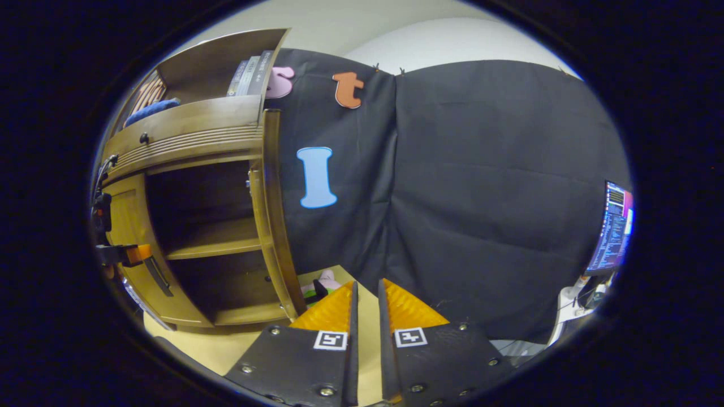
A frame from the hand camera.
Question: I'm wondering how far point (460, 225) is from point (246, 234). (Unit: centimetres) Answer in JSON.
Answer: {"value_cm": 81.5}

Question: I need to know which of point (229, 190) and point (393, 269) is farther from the camera. Answer in JSON.
Answer: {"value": "point (393, 269)"}

Question: I'd like the distance from the camera to point (396, 113). (Unit: centimetres) Answer in JSON.
Answer: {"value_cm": 88.9}

